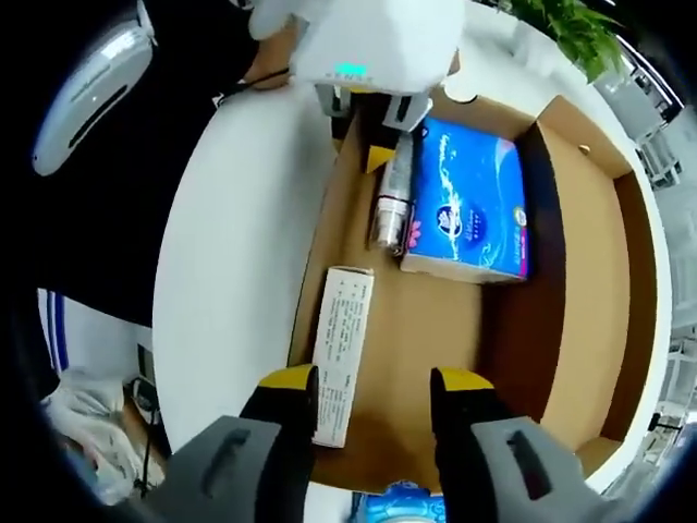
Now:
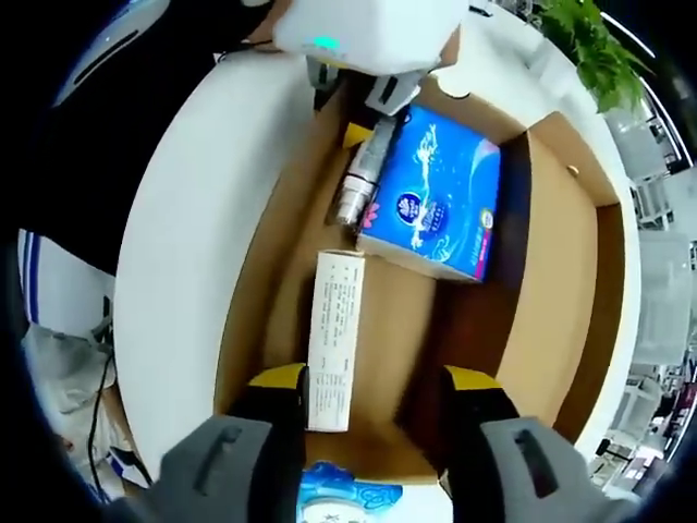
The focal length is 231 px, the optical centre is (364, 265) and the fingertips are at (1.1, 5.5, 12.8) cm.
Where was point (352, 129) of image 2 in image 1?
[374, 151]
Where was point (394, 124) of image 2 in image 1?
[412, 140]
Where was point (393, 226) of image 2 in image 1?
[437, 240]
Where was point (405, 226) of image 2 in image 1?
[448, 238]
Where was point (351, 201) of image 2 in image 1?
[388, 222]
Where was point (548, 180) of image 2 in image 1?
[565, 165]
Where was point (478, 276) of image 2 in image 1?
[523, 274]
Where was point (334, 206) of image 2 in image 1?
[373, 230]
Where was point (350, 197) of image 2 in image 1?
[386, 219]
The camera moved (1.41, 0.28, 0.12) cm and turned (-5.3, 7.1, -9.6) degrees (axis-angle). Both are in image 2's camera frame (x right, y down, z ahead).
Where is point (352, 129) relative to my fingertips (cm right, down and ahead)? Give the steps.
Match in image 1: (374, 151)
Lens distortion: too large to triangulate
Estimated depth: about 16.9 cm
Right of the camera: about -1.1 cm
Down from the camera: about -11.5 cm
Offset = (right, down, depth) - fingertips = (-1.1, -11.5, 16.9) - (1.1, 5.5, 12.8) = (-2.2, -17.0, 4.1) cm
Between the fingers? no
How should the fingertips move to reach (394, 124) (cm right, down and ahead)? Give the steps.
Match in image 1: (412, 140)
Lens distortion: too large to triangulate
Estimated depth: about 18.5 cm
Right of the camera: about 2.8 cm
Down from the camera: about -13.2 cm
Offset = (right, down, depth) - fingertips = (2.8, -13.2, 18.5) - (1.1, 5.5, 12.8) = (1.7, -18.7, 5.7) cm
Between the fingers? no
